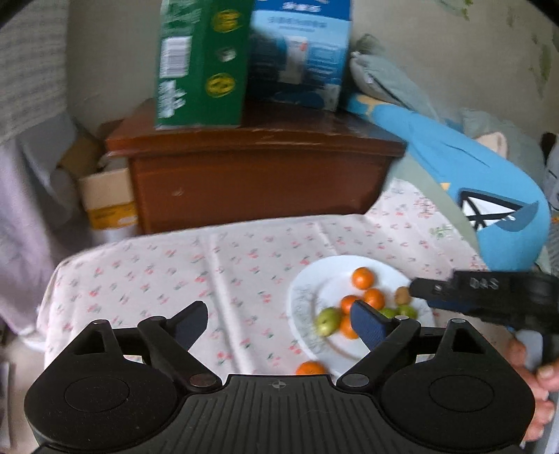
depth of the spot at pixel column 248, row 153: 14.0 inches
depth of the spot at pixel column 117, row 382: 2.0 inches
depth of the spot at pixel column 386, row 413: 1.9 inches
depth of the spot at pixel column 283, row 361: 10.2 inches
depth of the spot at pixel column 249, row 273: 13.8 inches
depth of the spot at pixel column 122, row 322: 10.2 inches
depth to the spot at pixel column 405, row 161: 17.1 inches
